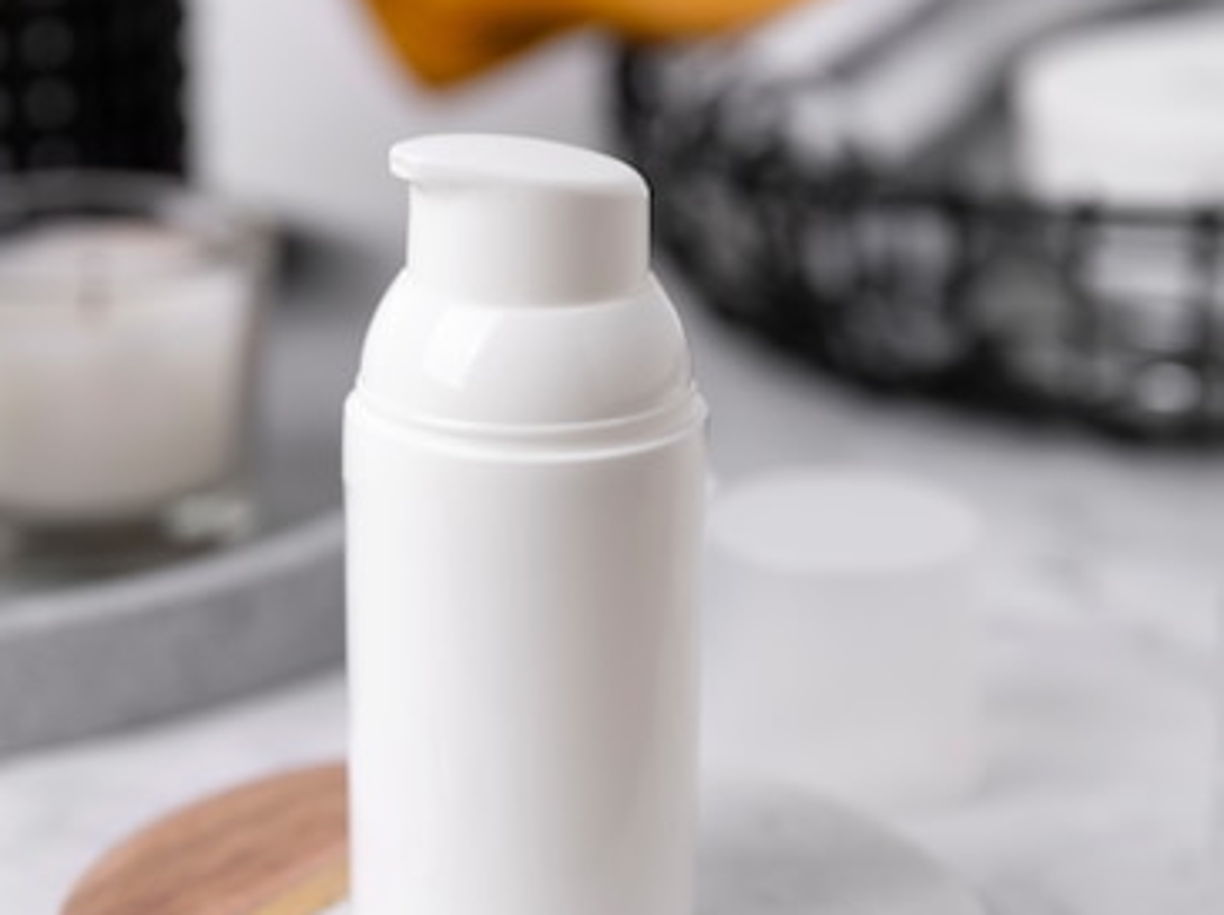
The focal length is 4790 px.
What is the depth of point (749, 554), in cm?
60.5
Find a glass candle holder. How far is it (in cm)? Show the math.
Pixel: (78, 367)
Opposite edges: (51, 175), (105, 568)
Apparent size = sqrt((105 - 51)^2 + (568 - 175)^2) = 397 px
Real size ≈ 5.6 cm
Distance from the camera = focal length * real size / apparent size = 4790 * 5.6 / 397 = 67.6 cm
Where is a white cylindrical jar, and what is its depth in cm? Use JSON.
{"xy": [524, 588], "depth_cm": 50.9}
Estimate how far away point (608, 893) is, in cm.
52.3
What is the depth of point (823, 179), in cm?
72.6
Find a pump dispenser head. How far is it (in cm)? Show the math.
Pixel: (524, 219)
Opposite edges: (394, 172), (645, 242)
Apparent size = sqrt((645 - 394)^2 + (242 - 172)^2) = 261 px
Real size ≈ 2.7 cm
Distance from the camera = focal length * real size / apparent size = 4790 * 2.7 / 261 = 49.6 cm
